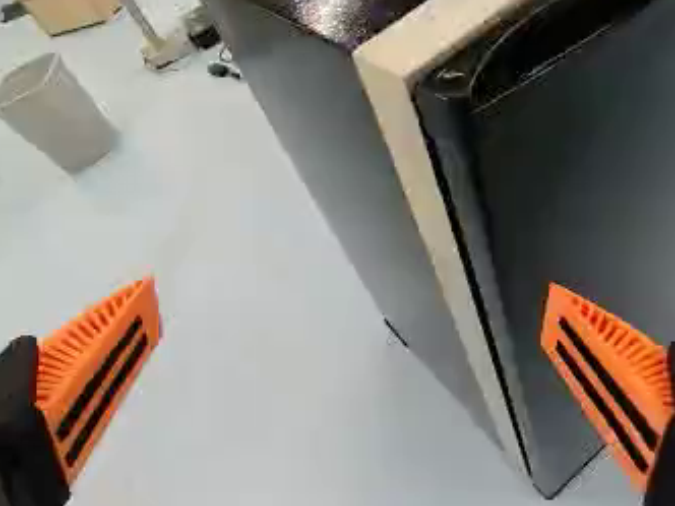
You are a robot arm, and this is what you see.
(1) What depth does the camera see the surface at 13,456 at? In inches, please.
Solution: Depth: 4.7 inches.
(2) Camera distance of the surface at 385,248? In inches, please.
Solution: That's 21.2 inches.
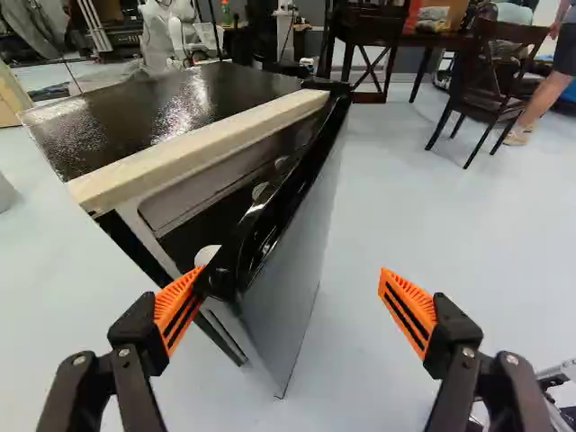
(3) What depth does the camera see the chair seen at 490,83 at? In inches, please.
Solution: Depth: 55.8 inches.
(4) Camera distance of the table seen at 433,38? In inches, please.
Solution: That's 65.8 inches.
